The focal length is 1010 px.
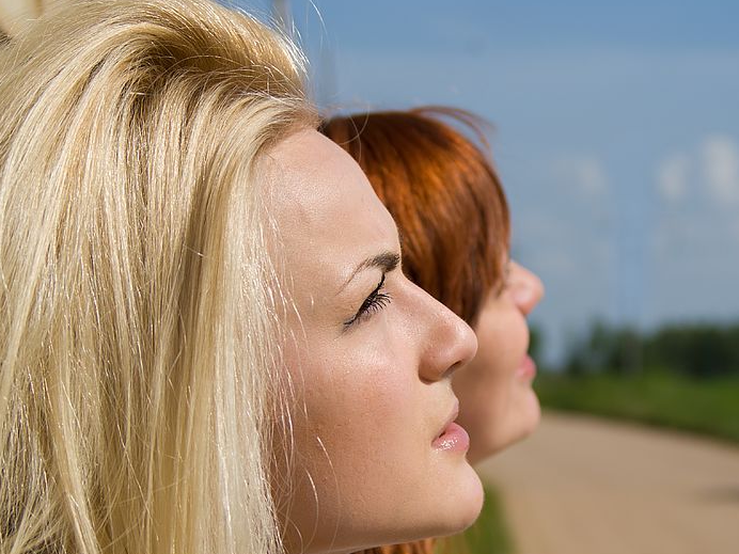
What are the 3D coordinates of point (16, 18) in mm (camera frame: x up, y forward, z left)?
(498, 1976, 680)

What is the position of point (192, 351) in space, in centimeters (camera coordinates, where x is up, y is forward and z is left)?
(-10, 138, 24)

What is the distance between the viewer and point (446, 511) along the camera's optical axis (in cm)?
151

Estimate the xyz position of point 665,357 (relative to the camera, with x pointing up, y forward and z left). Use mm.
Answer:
(-2863, 35929, -10594)

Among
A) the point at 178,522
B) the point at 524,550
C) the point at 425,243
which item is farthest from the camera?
the point at 524,550

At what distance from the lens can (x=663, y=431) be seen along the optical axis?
69.1ft

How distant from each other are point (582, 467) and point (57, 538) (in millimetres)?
15600

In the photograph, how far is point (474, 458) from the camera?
236 cm

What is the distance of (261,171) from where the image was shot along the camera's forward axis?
58.8 inches

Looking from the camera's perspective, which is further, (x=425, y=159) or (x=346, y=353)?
(x=425, y=159)

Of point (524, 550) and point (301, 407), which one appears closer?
point (301, 407)

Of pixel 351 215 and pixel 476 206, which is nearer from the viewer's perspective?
pixel 351 215

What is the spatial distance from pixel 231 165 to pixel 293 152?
152mm

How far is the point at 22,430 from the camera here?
1390 millimetres

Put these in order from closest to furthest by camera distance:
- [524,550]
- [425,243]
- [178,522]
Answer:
[178,522], [425,243], [524,550]

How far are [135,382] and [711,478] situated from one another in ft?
45.7

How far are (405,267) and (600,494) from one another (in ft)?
38.8

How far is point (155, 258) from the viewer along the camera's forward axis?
142 cm

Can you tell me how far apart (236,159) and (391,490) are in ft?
1.73

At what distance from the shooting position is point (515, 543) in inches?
362

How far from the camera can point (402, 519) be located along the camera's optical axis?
148 centimetres

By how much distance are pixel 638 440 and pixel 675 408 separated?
9.77 ft

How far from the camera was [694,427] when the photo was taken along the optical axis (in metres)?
19.9
